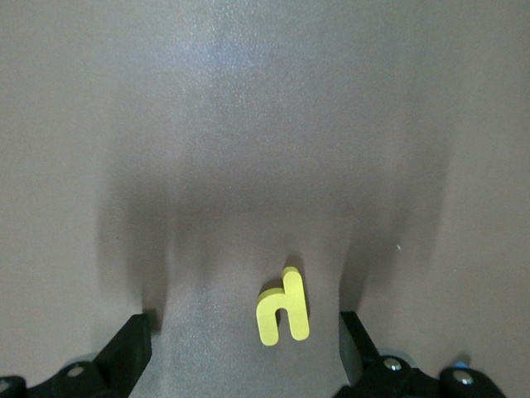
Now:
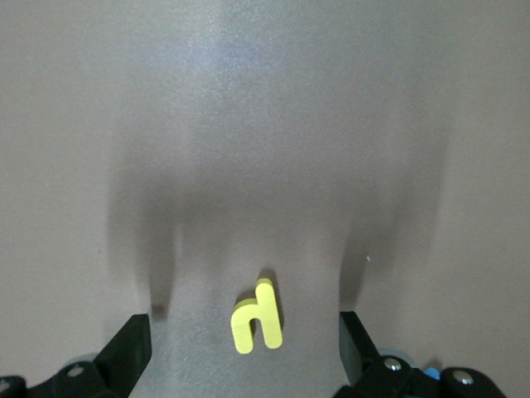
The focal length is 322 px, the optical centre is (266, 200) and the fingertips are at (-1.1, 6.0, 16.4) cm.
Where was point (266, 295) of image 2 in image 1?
[294, 284]
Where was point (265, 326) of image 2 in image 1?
[291, 316]
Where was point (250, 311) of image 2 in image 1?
[277, 301]
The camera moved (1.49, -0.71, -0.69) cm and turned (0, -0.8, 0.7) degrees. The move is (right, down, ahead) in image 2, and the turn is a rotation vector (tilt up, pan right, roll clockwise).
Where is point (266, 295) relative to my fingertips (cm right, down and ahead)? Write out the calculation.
Same point in image 1: (294, 284)
Lens distortion: small
Corrected for the turn = (294, 284) rotated by (0, 0.8, -0.7) degrees = (300, 284)
Disparity in x = 300 − 266 = 34 px
Pixels from centre = 300 − 266 = 34 px
Depth = (focal length × move right − pixels from centre × move ahead) ÷ disparity = (322 × 1.49 − 34 × (-0.69)) ÷ 34 = (479.78 − (-23.46)) ÷ 34 = 503.24 ÷ 34 = 14.8 cm
Right of the camera = (x − centre x) × depth ÷ focal length = (266 − 266) × 14.8 ÷ 322 = 0.0 cm
Down from the camera = (y − centre y) × depth ÷ focal length = (295 − 200) × 14.8 ÷ 322 = 4.4 cm
From the fingertips = (right, down, depth) − fingertips = (0.0, 4.4, 14.8) − (-1.1, 6.0, 16.4) = (1.1, -1.6, -1.6) cm
Between the fingers? maybe
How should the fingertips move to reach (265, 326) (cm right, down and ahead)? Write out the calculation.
Same point in image 1: (291, 316)
Lens distortion: small
Corrected for the turn = (291, 316) rotated by (0, 0.8, -0.7) degrees = (297, 316)
Disparity in x = 297 − 265 = 32 px
Pixels from centre = 297 − 266 = 31 px
Depth = (focal length × move right − pixels from centre × move ahead) ÷ disparity = (322 × 1.49 − 31 × (-0.69)) ÷ 32 = (479.78 − (-21.39)) ÷ 32 = 501.17 ÷ 32 = 15.7 cm
Right of the camera = (x − centre x) × depth ÷ focal length = (265 − 266) × 15.7 ÷ 322 = 0.0 cm
Down from the camera = (y − centre y) × depth ÷ focal length = (326 − 200) × 15.7 ÷ 322 = 6.1 cm
From the fingertips = (right, down, depth) − fingertips = (0.0, 6.1, 15.7) − (-1.1, 6.0, 16.4) = (1.1, 0.1, -0.7) cm
Between the fingers? yes
